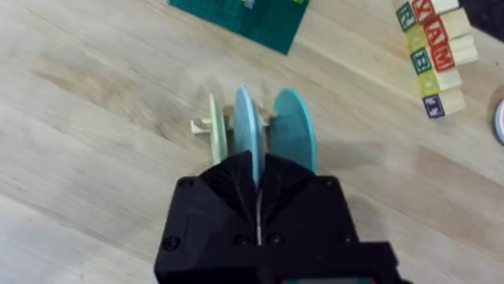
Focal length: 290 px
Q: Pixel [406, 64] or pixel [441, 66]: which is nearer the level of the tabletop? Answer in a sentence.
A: It's pixel [406, 64].
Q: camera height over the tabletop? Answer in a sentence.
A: It's 350 millimeters up.
